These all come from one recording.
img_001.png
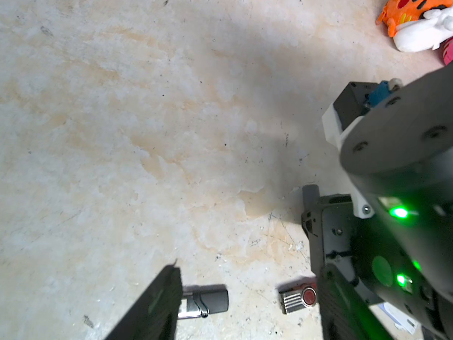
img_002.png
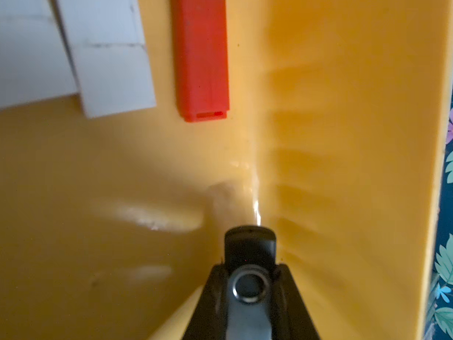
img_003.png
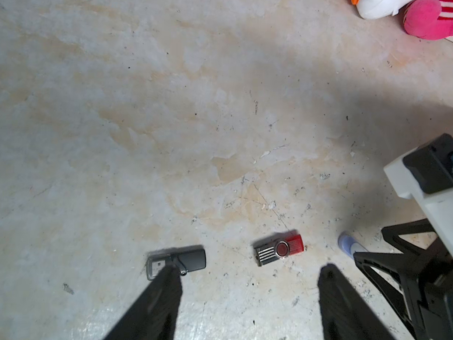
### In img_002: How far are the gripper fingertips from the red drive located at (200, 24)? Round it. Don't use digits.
nine centimetres

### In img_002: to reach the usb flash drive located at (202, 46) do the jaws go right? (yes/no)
no

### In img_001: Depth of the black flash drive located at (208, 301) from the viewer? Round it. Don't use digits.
twenty-two centimetres

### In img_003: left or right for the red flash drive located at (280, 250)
right

